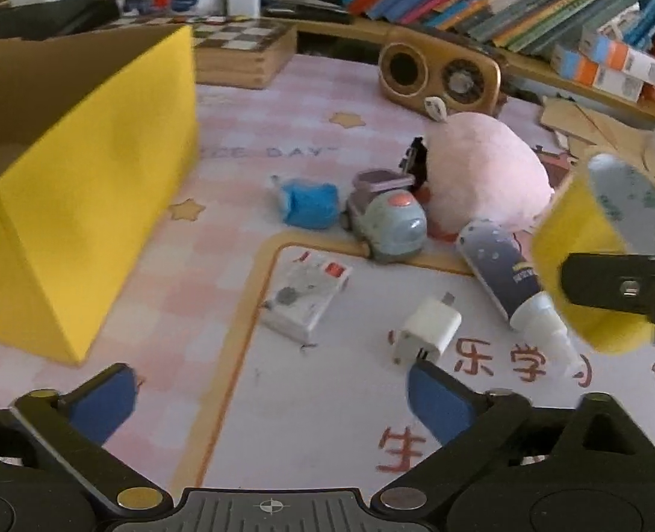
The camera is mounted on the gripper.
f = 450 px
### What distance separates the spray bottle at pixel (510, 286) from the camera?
approx. 10.0 inches

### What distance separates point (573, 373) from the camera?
approx. 9.6 inches

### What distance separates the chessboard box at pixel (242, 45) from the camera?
approx. 17.7 inches

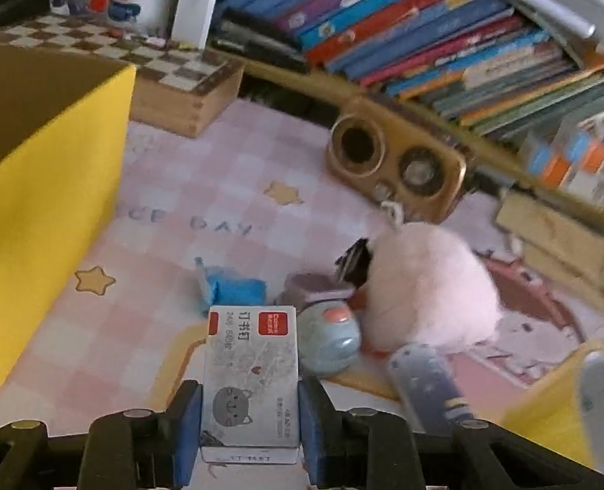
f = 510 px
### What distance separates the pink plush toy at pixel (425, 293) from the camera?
approx. 11.5 inches

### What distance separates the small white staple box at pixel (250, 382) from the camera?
approx. 5.7 inches

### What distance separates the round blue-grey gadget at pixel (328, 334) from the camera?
approx. 11.2 inches

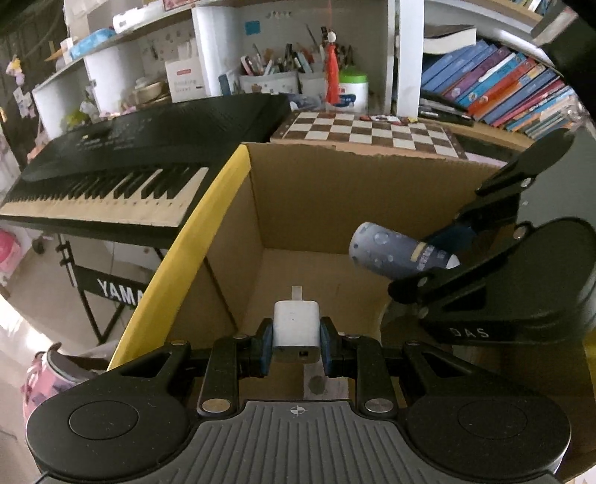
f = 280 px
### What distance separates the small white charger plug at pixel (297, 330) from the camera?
approx. 5.2 inches

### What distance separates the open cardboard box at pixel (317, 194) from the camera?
approx. 8.9 inches

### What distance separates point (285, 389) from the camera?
approx. 7.5 inches

